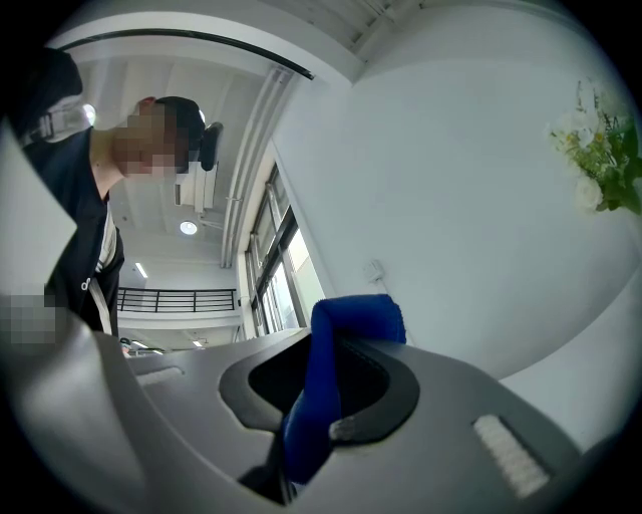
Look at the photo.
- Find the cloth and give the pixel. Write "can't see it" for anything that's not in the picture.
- (350, 319)
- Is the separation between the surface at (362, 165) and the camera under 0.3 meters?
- no
